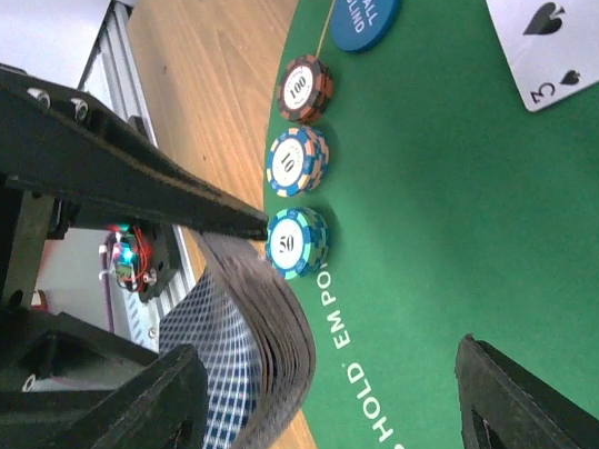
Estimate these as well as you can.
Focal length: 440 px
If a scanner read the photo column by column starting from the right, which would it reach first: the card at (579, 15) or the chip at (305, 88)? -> the card
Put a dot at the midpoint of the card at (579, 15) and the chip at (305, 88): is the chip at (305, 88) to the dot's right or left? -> left
